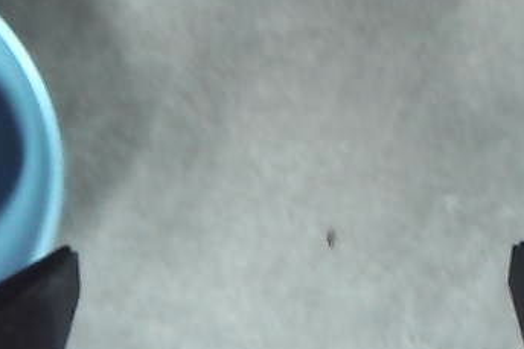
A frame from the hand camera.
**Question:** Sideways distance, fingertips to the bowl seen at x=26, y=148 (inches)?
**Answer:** 3.1 in to the left

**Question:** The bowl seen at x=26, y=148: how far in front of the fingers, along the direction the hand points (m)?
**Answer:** ~0.079 m

